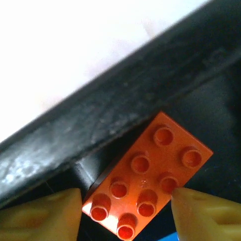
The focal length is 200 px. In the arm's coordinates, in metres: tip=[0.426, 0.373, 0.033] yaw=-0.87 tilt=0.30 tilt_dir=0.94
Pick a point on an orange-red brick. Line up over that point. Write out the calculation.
Orange-red brick: at (149, 181)
Spot straight below the gripper: (128, 197)
Gap right in the picture ~ 0.010 m
Gap up in the picture ~ 0.009 m
Picture right, in the arm's axes = (cos(yaw), sin(yaw)) = (cos(-0.87), sin(-0.87)) = (0.645, -0.764)
Picture up, in the arm's axes = (-sin(yaw), cos(yaw)) = (0.764, 0.645)
Move = gap right * picture right + gap up * picture up = 0.010 * (0.645, -0.764) + 0.009 * (0.764, 0.645) = (0.013, -0.002) m
Goal = tip + move = (0.426, 0.373) + (0.013, -0.002) = (0.439, 0.371) m
Length of the move = sqrt(0.013**2 + (-0.002)**2) = 0.013 m
Lined up before the move (within 0.02 m)? 0.013 < 0.02, so yes
